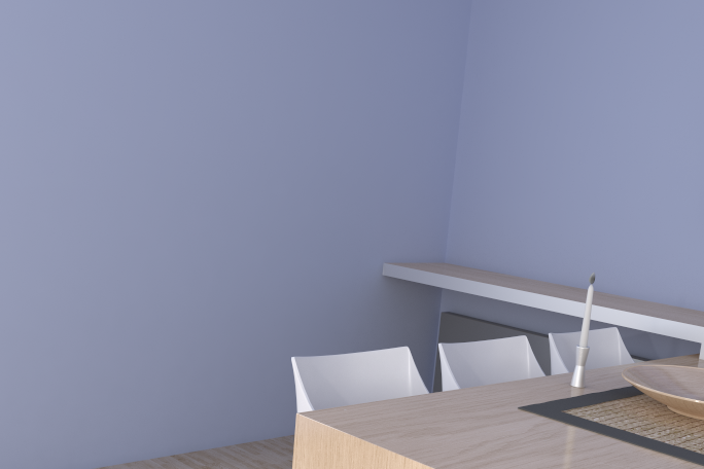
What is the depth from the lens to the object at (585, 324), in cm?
273.5
